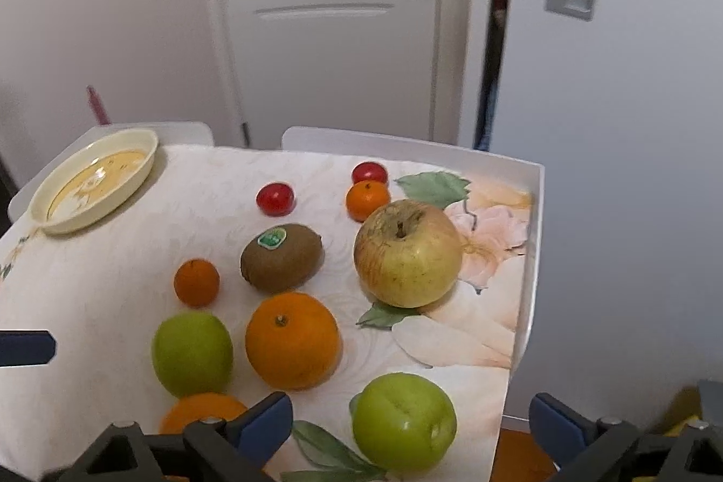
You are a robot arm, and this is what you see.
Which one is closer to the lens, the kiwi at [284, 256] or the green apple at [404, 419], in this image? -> the green apple
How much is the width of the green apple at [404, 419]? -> about 2.0 inches
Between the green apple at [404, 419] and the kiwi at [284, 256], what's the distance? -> about 5.9 inches
